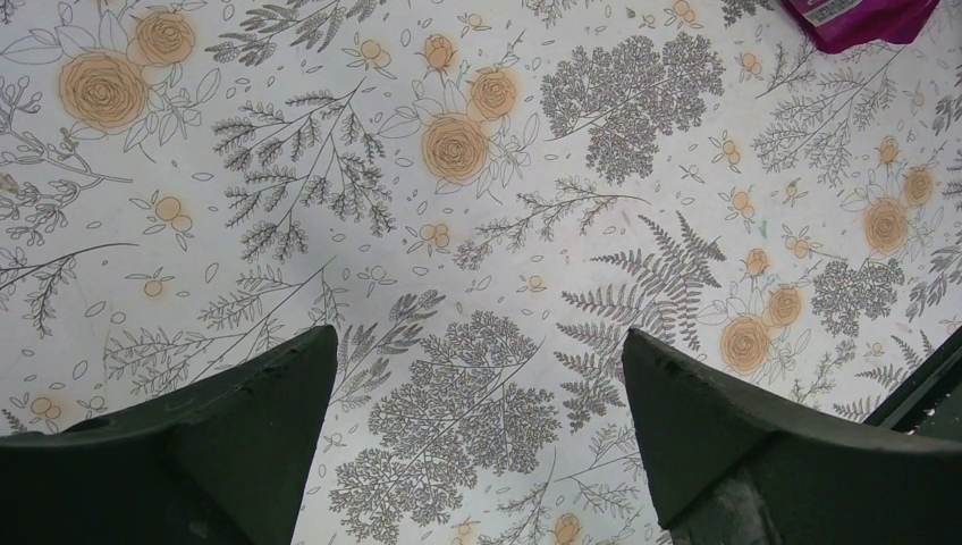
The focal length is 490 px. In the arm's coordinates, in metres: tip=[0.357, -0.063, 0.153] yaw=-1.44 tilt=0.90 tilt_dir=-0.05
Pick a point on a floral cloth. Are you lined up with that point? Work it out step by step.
Floral cloth: at (479, 181)
Spot straight below the gripper: (428, 310)
Gap right in the picture ≈ 0.030 m
Gap up in the picture ≈ 0.077 m
Picture right, in the arm's axes = (cos(yaw), sin(yaw)) = (cos(-1.44), sin(-1.44)) = (0.130, -0.991)
Picture up, in the arm's axes = (-sin(yaw), cos(yaw)) = (0.991, 0.130)
Move = gap right × picture right + gap up × picture up = 0.030 × (0.130, -0.991) + 0.077 × (0.991, 0.130) = (0.080, -0.020) m
New position = tip + move = (0.357, -0.063) + (0.080, -0.020) = (0.437, -0.083) m
Length of the move = √(0.080² + (-0.020)²) = 0.082 m
Lined up (within 0.02 m)? 0.082 ≥ 0.02, so no
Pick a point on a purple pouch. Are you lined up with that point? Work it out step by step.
Purple pouch: at (843, 23)
Spot straight below the gripper: (428, 310)
Gap right in the picture ≈ 0.266 m
Gap up in the picture ≈ 0.184 m
Picture right, in the arm's axes = (cos(yaw), sin(yaw)) = (cos(-1.44), sin(-1.44)) = (0.130, -0.991)
Picture up, in the arm's axes = (-sin(yaw), cos(yaw)) = (0.991, 0.130)
Move = gap right × picture right + gap up × picture up = 0.266 × (0.130, -0.991) + 0.184 × (0.991, 0.130) = (0.217, -0.240) m
New position = tip + move = (0.357, -0.063) + (0.217, -0.240) = (0.574, -0.303) m
Length of the move = √(0.217² + (-0.240)²) = 0.324 m
Lined up (within 0.02 m)? 0.324 ≥ 0.02, so no
